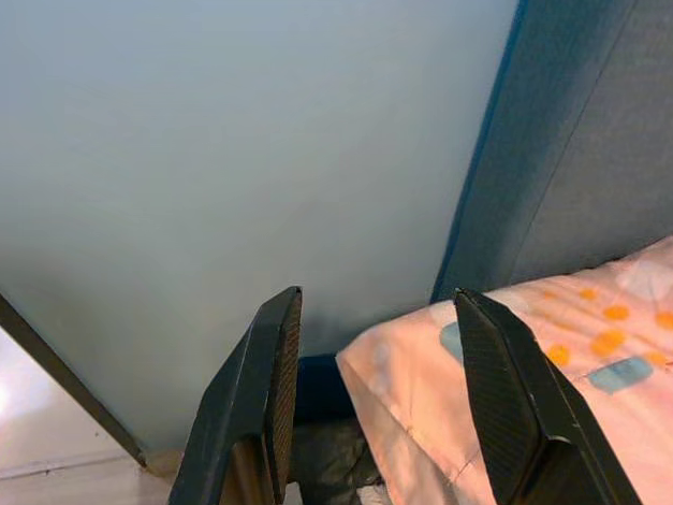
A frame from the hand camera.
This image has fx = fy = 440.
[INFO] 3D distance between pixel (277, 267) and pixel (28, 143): 0.232 meters
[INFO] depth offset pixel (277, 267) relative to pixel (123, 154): 0.127 meters
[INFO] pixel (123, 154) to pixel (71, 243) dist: 0.110 meters
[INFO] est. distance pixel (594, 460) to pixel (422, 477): 0.261 meters
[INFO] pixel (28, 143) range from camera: 0.305 meters
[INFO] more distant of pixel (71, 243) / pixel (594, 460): pixel (71, 243)
